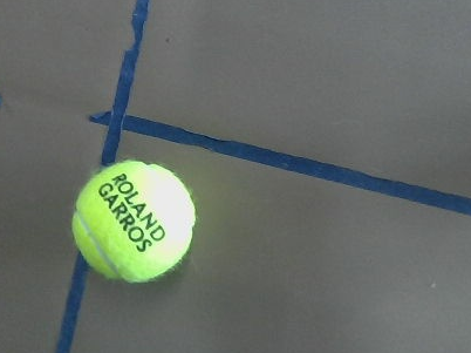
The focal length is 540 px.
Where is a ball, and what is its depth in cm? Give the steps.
Location: (134, 218)
Edges: (121, 279), (145, 163)
Size in pixels = sqrt((145 - 121)**2 + (279 - 163)**2) = 118 px
Physical size ~ 6.7 cm
Distance from the camera = focal length * physical size / size in pixels = 540 * 6.7 / 118 = 30.7 cm
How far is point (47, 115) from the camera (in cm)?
36.1
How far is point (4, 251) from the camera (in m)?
0.365
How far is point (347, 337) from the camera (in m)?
0.340
